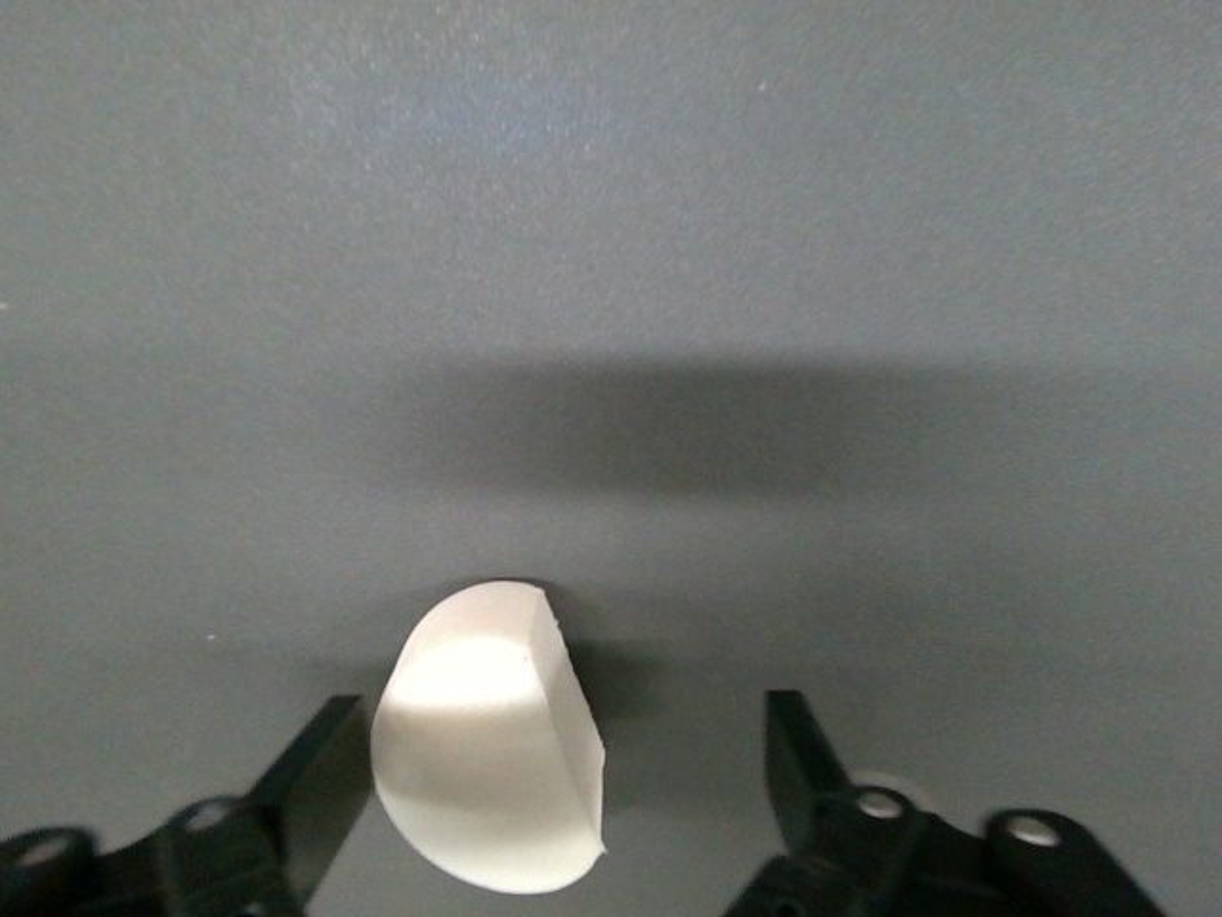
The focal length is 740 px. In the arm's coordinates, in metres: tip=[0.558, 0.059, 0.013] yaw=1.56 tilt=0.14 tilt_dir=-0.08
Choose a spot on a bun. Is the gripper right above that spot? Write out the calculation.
Bun: pixel (487, 767)
Spot straight below the gripper: (570, 746)
Error right in the image ≈ -0.015 m
Error up in the image ≈ 0.007 m, after correcting for the viewing angle (in raw pixels, the point is below the landing spot)
Image right, in the arm's axes = (cos(yaw), sin(yaw)) = (cos(1.56), sin(1.56)) = (0.011, 1.000)
Image up, in the arm's axes = (-sin(yaw), cos(yaw)) = (-1.000, 0.011)
Move = error right * image right + error up * image up = -0.015 * (0.011, 1.000) + 0.007 * (-1.000, 0.011) = (-0.007, -0.015) m
Goal = tip + move = (0.558, 0.059) + (-0.007, -0.015) = (0.551, 0.044) m
Length of the move = sqrt((-0.007)^2 + (-0.015)^2) = 0.017 m
Lined up (within 0.02 m)? 0.017 < 0.02, so yes
